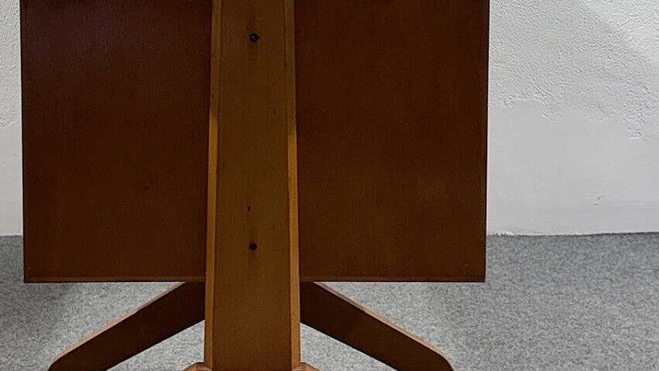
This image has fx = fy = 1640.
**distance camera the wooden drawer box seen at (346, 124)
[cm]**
Roughly 180.4 cm.

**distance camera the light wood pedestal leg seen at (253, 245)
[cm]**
Roughly 177.2 cm.

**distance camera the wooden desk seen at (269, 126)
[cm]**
Roughly 175.5 cm.

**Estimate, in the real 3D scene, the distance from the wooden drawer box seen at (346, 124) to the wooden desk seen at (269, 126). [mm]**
Around 99 mm, point to point.

